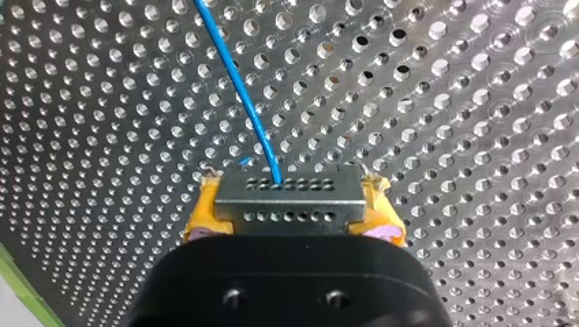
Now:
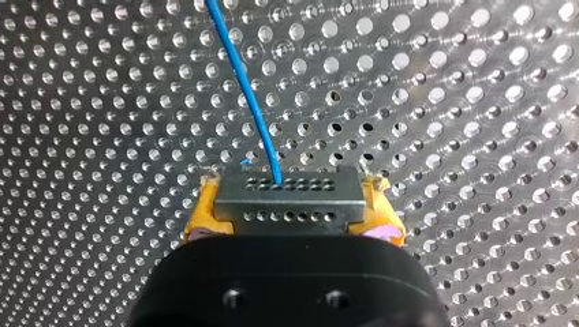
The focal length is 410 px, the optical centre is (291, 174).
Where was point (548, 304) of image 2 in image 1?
out of view
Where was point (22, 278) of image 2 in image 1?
[55, 236]
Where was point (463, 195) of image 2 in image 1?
[519, 60]
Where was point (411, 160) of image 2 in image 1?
[452, 27]
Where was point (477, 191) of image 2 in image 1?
[536, 52]
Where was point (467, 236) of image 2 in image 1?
[526, 109]
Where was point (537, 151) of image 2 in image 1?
out of view
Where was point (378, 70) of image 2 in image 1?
out of view
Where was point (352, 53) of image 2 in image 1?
out of view
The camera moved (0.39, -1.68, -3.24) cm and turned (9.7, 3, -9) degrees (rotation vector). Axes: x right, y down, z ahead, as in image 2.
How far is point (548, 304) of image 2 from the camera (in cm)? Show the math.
Match in image 1: out of view, so can't triangulate
Depth ≈ 26.5 cm
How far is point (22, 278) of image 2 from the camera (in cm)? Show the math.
Match in image 1: (55, 236)
Lens distortion: small
Corrected for the turn = (55, 236) rotated by (-9.7, -3, 9) degrees = (4, 270)
Parallax in x = 4 - 22 = -18 px
Pixels from centre = 4 - 291 = -287 px
Depth = (focal length × move right - pixels from centre × move ahead) / parallax = (410 × 0.39 - (-287) × (-3.24)) / (-18) = (159.9 - 929.88) / (-18) = -769.98 / (-18) = 42.8 cm
